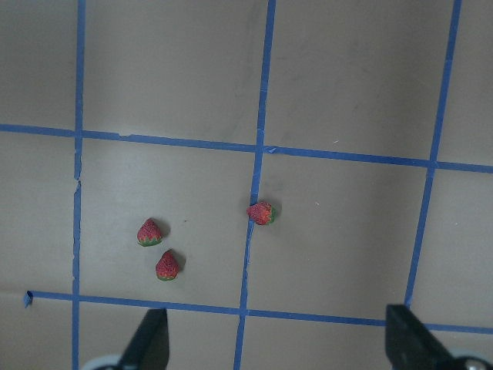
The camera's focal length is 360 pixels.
Question: What is the fingertip distance to the red strawberry at (166, 267)? Report lengths in cm.
Answer: 35.3

